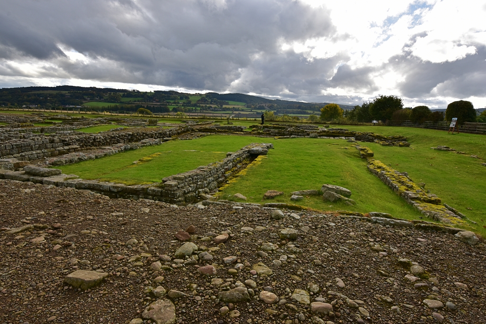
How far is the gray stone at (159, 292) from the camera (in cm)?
362.3
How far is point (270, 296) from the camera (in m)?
3.629
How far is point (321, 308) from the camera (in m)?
3.457
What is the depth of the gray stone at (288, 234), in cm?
536.7
